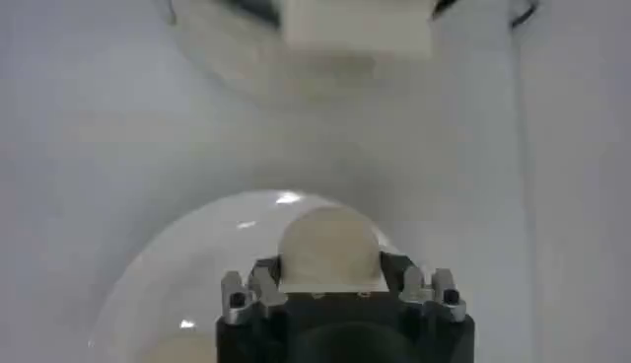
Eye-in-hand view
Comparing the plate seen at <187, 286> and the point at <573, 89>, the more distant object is the point at <573, 89>.
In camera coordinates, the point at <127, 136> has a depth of 306 mm.
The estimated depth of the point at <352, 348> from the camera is 105 mm.
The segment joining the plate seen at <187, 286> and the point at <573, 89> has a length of 457 mm.
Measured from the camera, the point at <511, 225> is 385 mm away.
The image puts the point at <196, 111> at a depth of 323 mm.
